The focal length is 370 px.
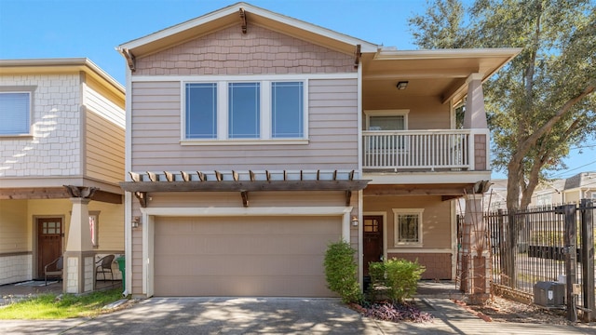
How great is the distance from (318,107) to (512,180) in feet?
34.3

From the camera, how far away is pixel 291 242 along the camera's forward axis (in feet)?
27.6

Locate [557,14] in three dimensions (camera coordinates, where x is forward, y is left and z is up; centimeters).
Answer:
(1325, -917, 542)

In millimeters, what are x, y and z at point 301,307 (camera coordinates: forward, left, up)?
(7520, -65, -2813)

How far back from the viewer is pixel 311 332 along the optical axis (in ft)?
20.0

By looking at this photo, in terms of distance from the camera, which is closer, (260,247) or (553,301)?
(553,301)

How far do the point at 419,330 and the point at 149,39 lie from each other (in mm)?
7814

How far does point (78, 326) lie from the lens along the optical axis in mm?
6453

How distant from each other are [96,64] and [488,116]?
579 inches

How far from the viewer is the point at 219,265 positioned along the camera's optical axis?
27.6ft

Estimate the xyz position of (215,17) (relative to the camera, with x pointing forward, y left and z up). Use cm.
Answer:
(812, 179, 326)

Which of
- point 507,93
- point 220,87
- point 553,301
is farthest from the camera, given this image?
point 507,93

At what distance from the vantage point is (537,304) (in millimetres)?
7008

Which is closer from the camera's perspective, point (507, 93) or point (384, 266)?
point (384, 266)

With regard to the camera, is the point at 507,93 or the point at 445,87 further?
the point at 507,93

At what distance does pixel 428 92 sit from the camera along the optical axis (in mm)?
10547

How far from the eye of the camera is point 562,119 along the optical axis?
13625 millimetres

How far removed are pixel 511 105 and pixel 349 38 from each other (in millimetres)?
9643

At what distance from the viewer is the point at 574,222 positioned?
662 centimetres

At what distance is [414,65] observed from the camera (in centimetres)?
852

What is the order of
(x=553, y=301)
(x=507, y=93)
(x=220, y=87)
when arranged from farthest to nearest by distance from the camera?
(x=507, y=93) > (x=220, y=87) > (x=553, y=301)

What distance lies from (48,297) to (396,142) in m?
8.50

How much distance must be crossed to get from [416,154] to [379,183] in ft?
3.57
